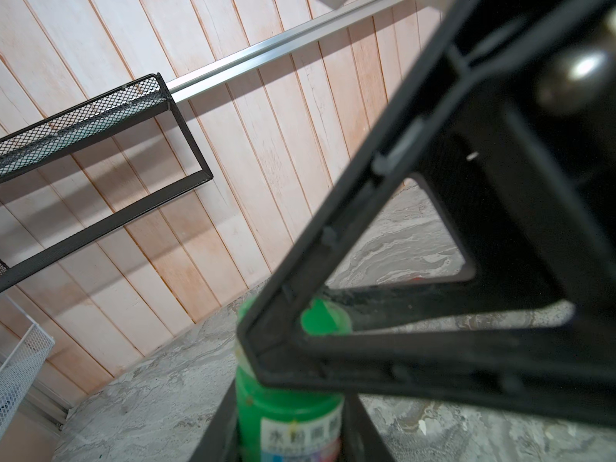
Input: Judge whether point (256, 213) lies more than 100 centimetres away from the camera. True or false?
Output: false
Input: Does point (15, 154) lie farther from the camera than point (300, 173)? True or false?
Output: false
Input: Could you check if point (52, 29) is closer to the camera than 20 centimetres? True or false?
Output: false
